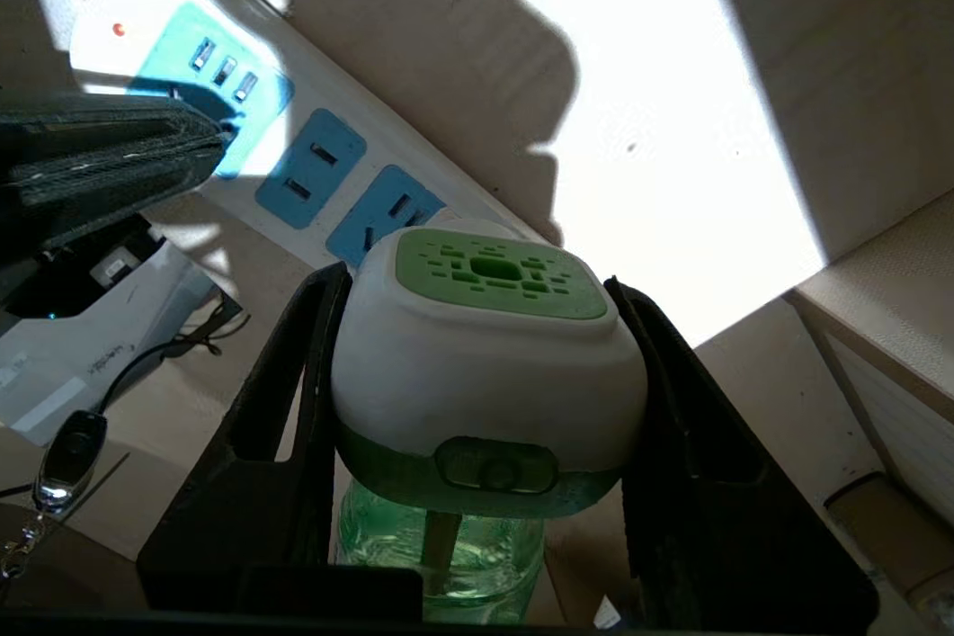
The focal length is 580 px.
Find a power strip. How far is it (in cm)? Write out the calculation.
Position in the image: (331, 175)
Edge pixels: (234, 214), (350, 76)
Apparent size = √((350 - 234)² + (214 - 76)²) = 180 px
Physical size ≈ 5.4 cm
Depth = focal length × physical size / apparent size = 580 × 5.4 / 180 = 17.4 cm
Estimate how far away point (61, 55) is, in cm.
17.9
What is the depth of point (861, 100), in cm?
21.5
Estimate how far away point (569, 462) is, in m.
0.085
